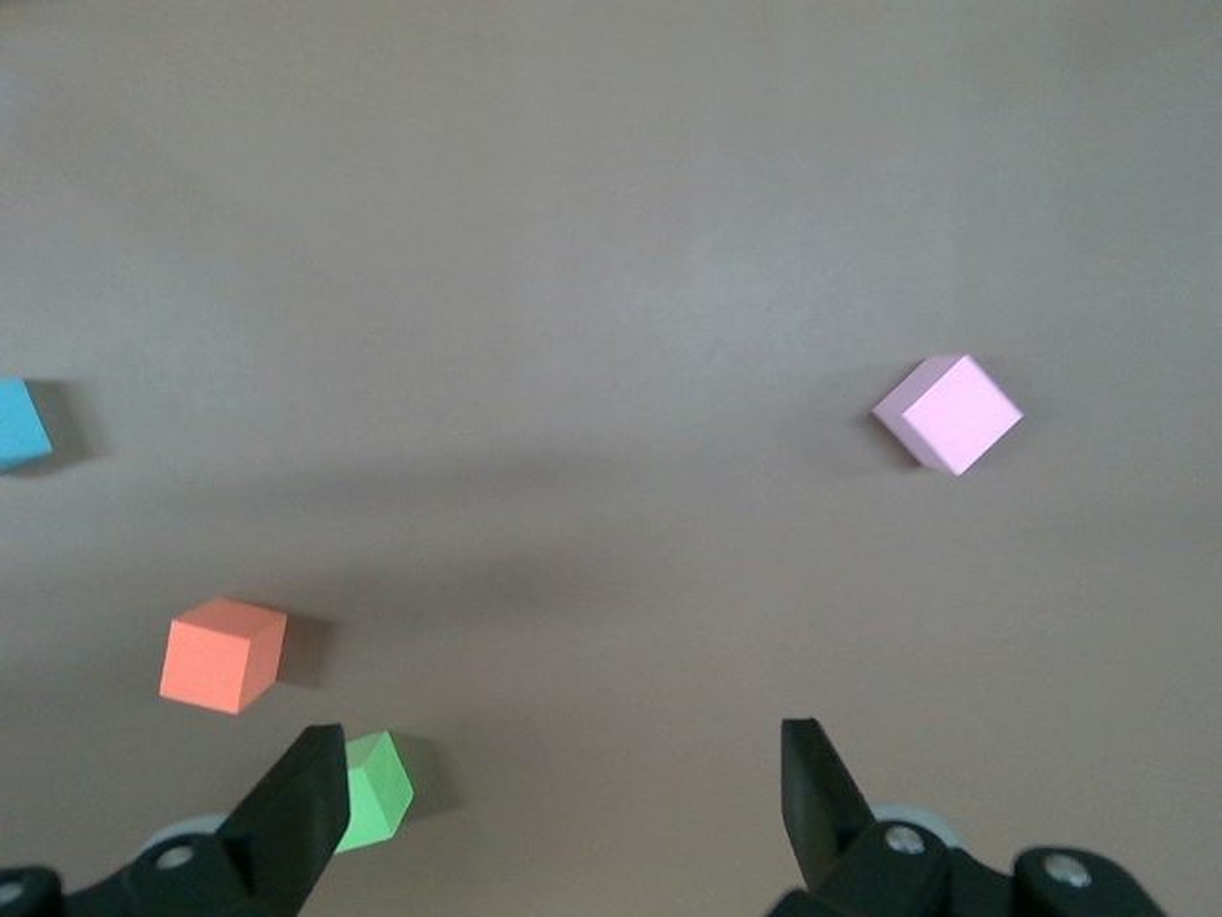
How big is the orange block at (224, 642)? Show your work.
True size ≈ 8.3 cm
Endpoints: (212, 707), (233, 600)
Size in pixels = √((233 - 212)² + (707 - 600)²) = 109 px
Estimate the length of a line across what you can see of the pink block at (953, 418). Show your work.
True size ≈ 7.7 cm
Endpoints: (911, 372), (984, 451)
Size in pixels = √((984 - 911)² + (451 - 372)²) = 108 px
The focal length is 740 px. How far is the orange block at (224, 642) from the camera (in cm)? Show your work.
Distance from the camera = focal length · true size / size in pixels = 740 · 8.3 / 109 = 56.3 cm
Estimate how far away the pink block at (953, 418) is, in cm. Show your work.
Distance from the camera = focal length · true size / size in pixels = 740 · 7.7 / 108 = 52.8 cm
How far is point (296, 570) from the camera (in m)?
0.598
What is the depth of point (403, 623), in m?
0.601
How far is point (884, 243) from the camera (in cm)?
55.7
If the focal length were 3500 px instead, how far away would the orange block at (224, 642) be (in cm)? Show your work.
Distance from the camera = focal length · true size / size in pixels = 3500 · 8.3 / 109 = 266.5 cm
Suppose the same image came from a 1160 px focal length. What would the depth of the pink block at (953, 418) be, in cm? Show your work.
Distance from the camera = focal length · true size / size in pixels = 1160 · 7.7 / 108 = 82.7 cm
